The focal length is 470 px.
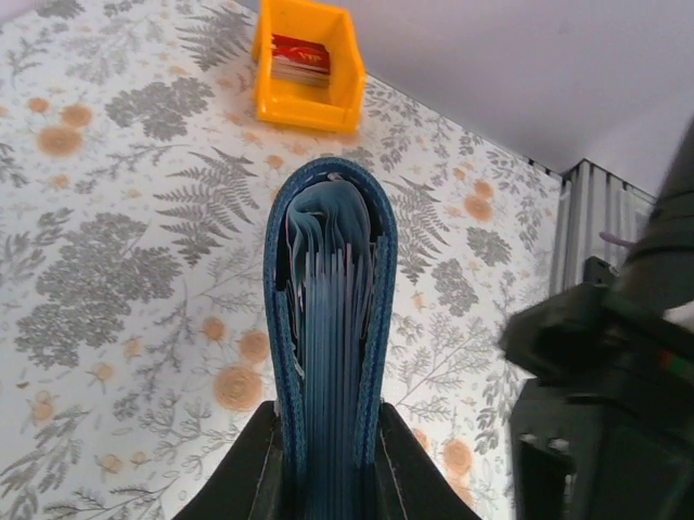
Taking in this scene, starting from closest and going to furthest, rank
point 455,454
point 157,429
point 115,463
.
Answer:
point 115,463, point 157,429, point 455,454

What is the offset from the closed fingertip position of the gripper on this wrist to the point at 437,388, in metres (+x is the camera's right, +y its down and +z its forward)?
(0.089, 0.087, 0.355)

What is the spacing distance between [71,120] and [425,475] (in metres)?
0.529

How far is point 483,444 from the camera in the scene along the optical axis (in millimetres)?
435

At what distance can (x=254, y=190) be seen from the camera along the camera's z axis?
0.502 meters

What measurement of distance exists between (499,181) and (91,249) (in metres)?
0.517

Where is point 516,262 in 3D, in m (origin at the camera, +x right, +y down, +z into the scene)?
(0.206, 0.003, 0.583)

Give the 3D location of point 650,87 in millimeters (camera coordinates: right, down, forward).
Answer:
(415, -237, 662)

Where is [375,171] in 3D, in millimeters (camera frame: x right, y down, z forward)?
(35, -109, 584)

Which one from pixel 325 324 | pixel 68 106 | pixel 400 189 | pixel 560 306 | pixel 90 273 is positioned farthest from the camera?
pixel 400 189

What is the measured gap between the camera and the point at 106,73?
519 mm

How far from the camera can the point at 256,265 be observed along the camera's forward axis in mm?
452

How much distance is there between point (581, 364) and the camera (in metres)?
0.141

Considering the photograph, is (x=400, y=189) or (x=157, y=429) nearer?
(x=157, y=429)

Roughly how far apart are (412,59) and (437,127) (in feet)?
0.443

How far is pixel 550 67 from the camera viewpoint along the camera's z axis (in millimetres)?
683

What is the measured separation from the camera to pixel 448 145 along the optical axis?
666 millimetres

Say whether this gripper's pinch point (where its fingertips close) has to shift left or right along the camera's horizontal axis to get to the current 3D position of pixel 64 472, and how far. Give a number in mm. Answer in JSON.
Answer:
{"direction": "left", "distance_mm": 190}

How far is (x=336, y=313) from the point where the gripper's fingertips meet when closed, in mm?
33

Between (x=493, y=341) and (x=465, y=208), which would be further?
(x=465, y=208)

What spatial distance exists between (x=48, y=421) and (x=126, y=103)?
344 millimetres

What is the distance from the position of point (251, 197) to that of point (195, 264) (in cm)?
10.3

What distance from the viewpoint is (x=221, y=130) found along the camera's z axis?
0.533 meters

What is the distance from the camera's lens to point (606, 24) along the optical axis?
0.624 meters

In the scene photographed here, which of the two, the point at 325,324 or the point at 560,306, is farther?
the point at 560,306

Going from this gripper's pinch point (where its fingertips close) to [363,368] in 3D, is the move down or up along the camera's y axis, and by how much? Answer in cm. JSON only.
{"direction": "up", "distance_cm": 1.7}

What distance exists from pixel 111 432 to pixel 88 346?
0.235ft
